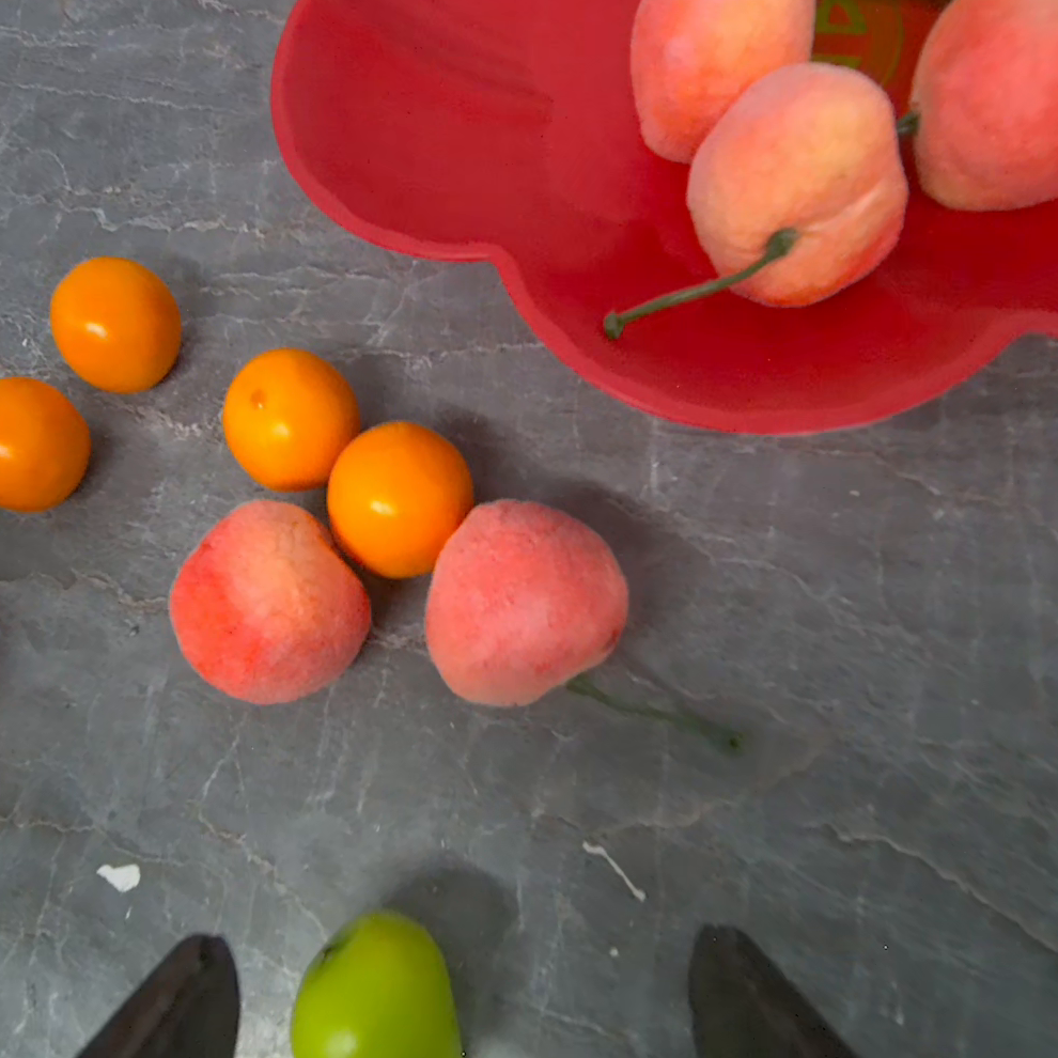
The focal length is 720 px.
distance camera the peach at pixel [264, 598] 14.3cm
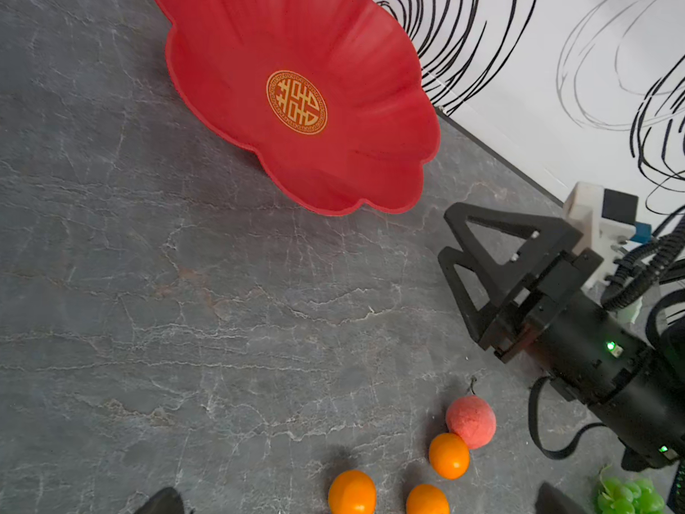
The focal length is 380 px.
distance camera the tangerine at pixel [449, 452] 30.8cm
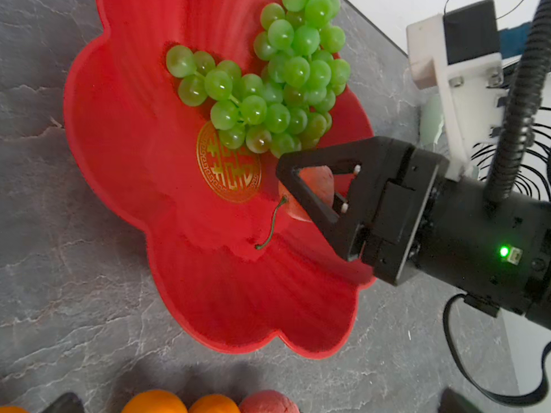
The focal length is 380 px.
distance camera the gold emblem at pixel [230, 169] 27.1cm
